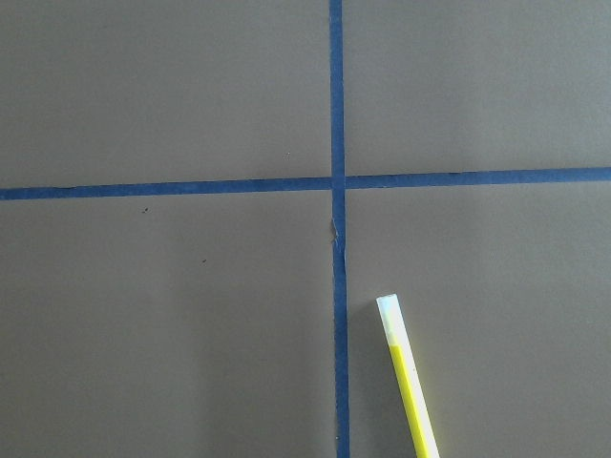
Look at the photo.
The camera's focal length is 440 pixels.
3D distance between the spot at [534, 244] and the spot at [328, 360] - 179 millimetres
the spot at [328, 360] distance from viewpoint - 345 millimetres
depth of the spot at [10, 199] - 376 millimetres
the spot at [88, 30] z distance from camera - 374 millimetres
